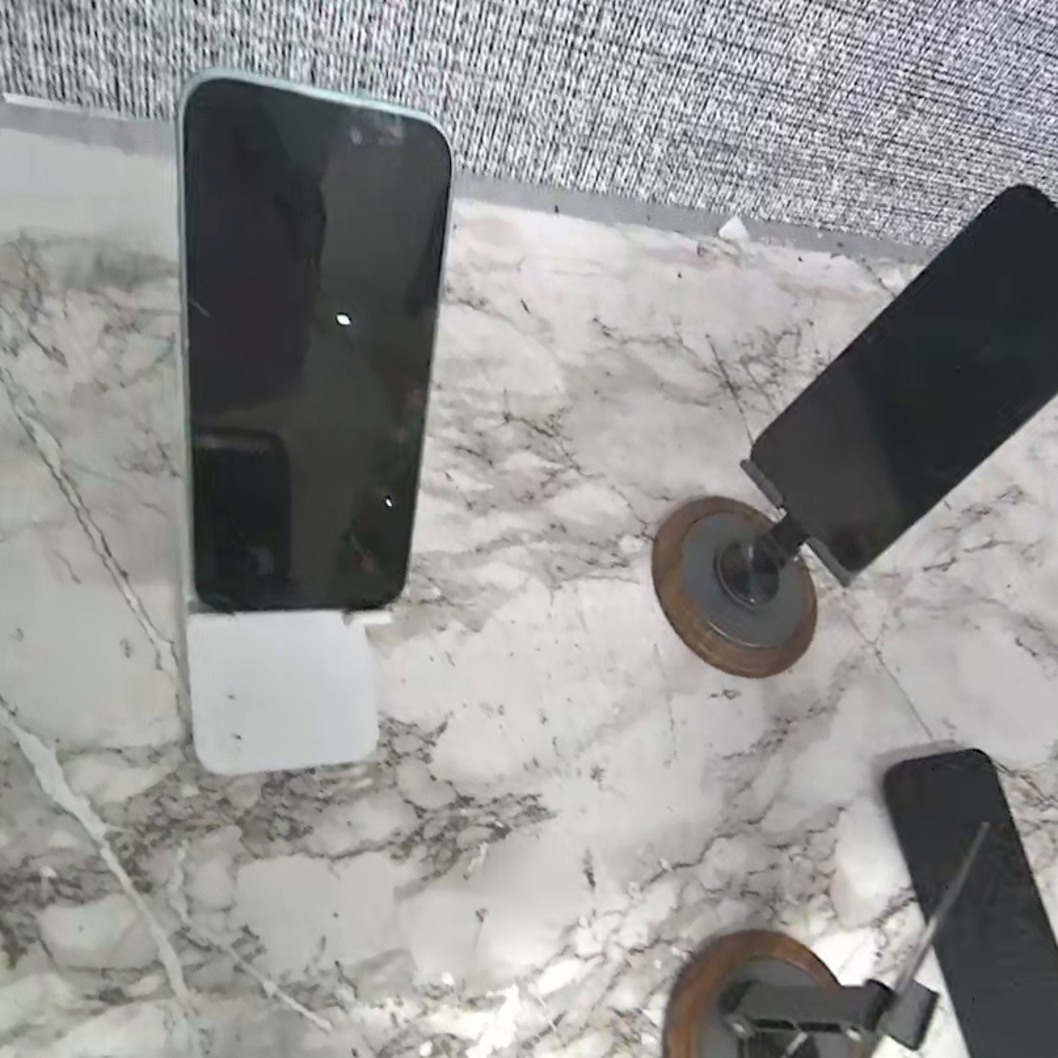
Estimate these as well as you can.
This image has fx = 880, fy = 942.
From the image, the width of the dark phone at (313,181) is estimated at 6.8 centimetres.
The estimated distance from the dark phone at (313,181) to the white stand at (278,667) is 16.1 centimetres.
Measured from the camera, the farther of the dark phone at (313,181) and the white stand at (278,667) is the white stand.
